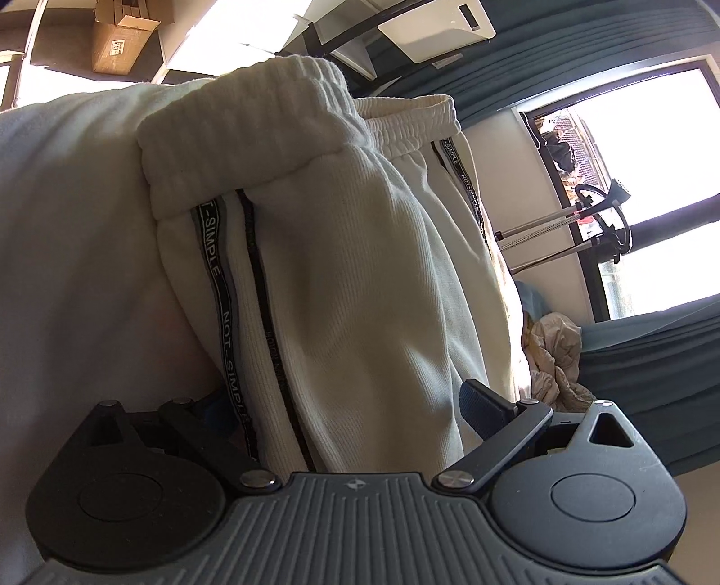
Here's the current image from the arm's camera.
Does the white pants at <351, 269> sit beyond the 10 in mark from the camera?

no

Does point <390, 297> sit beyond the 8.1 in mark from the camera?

no

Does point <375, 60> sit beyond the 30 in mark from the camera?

yes

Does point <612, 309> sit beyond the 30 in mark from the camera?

yes

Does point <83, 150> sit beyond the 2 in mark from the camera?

yes

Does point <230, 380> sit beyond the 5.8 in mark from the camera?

no

